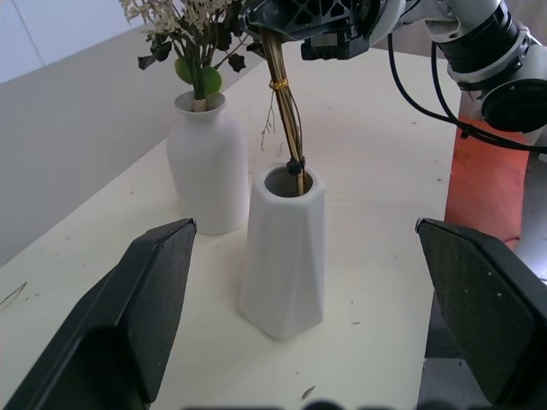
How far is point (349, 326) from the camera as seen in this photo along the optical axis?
27.9 centimetres

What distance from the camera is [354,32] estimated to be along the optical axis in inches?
7.21

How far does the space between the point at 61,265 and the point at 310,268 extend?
0.258m

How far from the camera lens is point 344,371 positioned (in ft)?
0.838

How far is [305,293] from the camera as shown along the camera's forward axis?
0.234 m

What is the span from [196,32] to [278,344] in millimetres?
251

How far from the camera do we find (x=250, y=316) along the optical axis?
26.6 cm

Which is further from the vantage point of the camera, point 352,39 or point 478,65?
point 478,65

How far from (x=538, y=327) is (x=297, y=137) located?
0.152 m

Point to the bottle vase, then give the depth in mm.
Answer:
(203,171), 300 mm

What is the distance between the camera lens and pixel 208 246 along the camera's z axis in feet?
1.125

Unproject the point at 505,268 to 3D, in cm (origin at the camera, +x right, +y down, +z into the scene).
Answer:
(4.8, 1.2, 6.8)

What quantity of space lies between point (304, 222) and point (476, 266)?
0.414 feet

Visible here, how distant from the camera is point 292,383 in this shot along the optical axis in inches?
9.84

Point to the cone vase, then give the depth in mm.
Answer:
[286, 248], 209 mm

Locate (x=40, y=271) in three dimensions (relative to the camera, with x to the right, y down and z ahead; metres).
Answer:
(-0.226, 0.062, 0.324)

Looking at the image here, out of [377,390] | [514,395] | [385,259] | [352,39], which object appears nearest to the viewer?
[514,395]

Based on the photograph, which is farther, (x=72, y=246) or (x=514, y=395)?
(x=72, y=246)

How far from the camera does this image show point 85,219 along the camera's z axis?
0.371 meters
